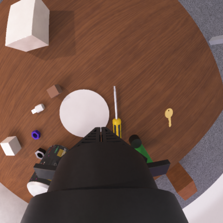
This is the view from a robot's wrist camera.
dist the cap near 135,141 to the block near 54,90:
18.6 centimeters.
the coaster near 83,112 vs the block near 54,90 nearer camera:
The block.
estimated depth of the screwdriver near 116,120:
21.9 centimeters.
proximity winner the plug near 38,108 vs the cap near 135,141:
The plug.
